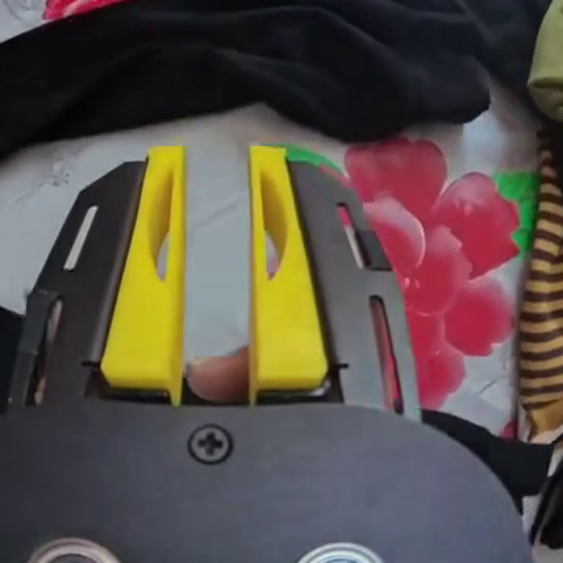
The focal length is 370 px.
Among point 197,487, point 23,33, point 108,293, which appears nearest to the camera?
point 197,487

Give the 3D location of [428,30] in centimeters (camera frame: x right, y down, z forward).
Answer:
(11.8, -16.8, 22.3)

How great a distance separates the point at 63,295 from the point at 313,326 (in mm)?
51

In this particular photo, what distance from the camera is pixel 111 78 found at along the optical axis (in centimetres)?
23.1

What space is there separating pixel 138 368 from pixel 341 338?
3.8cm

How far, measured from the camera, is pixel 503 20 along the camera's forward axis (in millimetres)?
208

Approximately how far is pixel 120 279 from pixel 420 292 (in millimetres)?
213

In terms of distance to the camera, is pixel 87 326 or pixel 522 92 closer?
pixel 87 326

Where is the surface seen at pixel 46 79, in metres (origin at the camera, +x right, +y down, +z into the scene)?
(-0.188, -0.156, 0.226)

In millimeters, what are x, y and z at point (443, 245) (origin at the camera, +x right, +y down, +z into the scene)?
(110, -19, 246)

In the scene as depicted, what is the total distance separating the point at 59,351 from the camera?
0.207 feet

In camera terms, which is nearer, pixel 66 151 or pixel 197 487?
pixel 197 487

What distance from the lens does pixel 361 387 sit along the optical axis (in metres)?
0.07

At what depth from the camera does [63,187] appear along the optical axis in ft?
0.81

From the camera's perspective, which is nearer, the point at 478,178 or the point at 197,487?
the point at 197,487

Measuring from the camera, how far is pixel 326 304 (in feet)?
0.26

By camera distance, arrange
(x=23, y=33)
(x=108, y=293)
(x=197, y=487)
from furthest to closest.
(x=23, y=33) → (x=108, y=293) → (x=197, y=487)

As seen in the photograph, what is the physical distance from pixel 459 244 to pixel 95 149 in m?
0.28

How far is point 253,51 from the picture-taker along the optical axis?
229mm

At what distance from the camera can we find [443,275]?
246mm

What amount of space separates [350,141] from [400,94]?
47mm

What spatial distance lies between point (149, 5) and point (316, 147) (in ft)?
0.58

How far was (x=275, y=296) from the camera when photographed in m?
0.08
